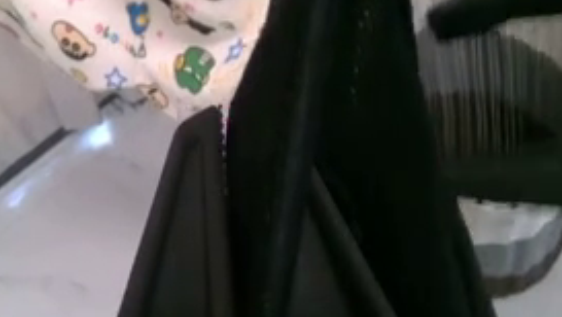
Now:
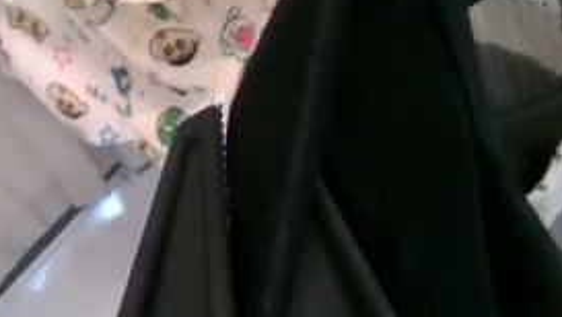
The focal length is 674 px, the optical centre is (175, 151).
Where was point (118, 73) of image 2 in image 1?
[136, 10]
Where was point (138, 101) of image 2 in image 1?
[154, 42]
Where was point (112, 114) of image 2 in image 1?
[122, 55]
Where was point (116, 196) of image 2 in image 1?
[107, 126]
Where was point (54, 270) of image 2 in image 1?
[33, 190]
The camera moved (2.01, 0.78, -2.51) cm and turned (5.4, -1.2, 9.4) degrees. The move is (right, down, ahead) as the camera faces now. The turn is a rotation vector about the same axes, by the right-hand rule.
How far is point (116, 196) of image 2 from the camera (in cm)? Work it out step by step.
In image 1: (107, 126)
Lens distortion: small
With the camera's turn undone = (107, 126) rotated by (-5.4, 1.2, -9.4) degrees = (123, 200)
Parallax in x = 123 - 116 = 7 px, too small to triangulate
Depth ≈ 173.3 cm
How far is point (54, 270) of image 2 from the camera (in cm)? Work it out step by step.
In image 1: (33, 190)
Lens distortion: small
With the camera's turn undone = (33, 190) rotated by (-5.4, 1.2, -9.4) degrees = (60, 276)
Parallax in x = 60 - 54 = 6 px, too small to triangulate
Depth ≈ 164.9 cm
